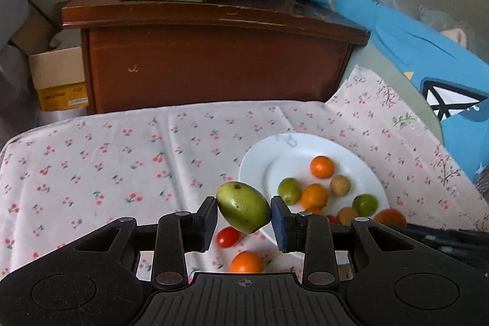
(1) depth relative to the camera, the white plate at 281,156 vs the green fruit at 244,207: farther or closer?
Solution: farther
(2) Using the white plate at 281,156 as the anchor, which vertical direction in the image is the cherry tomato at 229,236? Answer up or down.
Solution: down
(3) Does the green fruit at 244,207 span less than 1 cm in width? True or false?
Solution: false
(4) The white plate at 281,156 is where the cherry tomato at 229,236 needs to go. Does it have to move closer to the camera or farther from the camera?
Solution: farther
(5) For the green fruit at 244,207 to reach the white plate at 281,156, which vertical direction in the image does it need to move?
Solution: up
